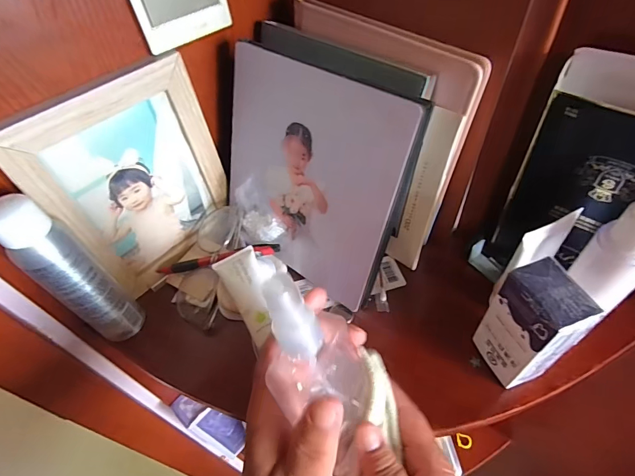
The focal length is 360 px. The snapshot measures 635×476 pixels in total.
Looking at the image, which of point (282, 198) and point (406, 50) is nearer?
point (406, 50)

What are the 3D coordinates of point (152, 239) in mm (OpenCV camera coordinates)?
(-178, 3, 398)

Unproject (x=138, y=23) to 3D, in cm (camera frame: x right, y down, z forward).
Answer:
(-14.5, -17.3, 30.9)

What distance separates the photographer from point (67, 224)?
0.325 metres

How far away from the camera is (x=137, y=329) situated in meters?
0.379

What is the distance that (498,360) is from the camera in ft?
0.973

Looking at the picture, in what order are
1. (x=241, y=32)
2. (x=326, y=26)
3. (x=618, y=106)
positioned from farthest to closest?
(x=241, y=32) > (x=326, y=26) > (x=618, y=106)

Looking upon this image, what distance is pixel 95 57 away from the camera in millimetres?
301

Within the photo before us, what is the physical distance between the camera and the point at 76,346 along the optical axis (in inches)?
16.37

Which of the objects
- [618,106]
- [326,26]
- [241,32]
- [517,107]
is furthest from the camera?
[241,32]

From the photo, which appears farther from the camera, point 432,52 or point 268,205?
point 268,205

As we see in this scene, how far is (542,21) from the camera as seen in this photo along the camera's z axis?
265 mm

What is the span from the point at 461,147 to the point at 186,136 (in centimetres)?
26.4

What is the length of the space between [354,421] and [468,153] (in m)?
0.244

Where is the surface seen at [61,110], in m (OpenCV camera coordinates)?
(-0.194, -0.096, 0.286)

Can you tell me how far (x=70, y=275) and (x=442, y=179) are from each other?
324 mm

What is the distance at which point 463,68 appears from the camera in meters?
0.282

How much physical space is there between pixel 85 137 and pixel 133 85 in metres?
0.059

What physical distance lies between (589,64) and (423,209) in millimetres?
158

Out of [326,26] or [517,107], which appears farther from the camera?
[326,26]

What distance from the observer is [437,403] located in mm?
292

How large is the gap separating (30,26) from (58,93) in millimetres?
44

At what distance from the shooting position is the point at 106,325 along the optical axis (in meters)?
0.351
